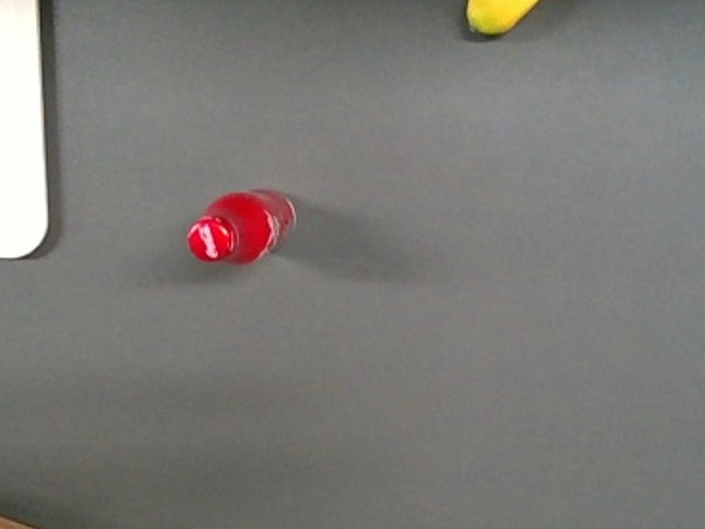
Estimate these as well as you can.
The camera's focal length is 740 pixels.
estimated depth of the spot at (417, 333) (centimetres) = 64.3
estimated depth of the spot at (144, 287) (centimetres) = 65.1
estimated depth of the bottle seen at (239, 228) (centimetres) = 47.8
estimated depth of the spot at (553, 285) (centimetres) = 63.1
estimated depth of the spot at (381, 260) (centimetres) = 63.7
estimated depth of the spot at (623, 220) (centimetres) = 62.1
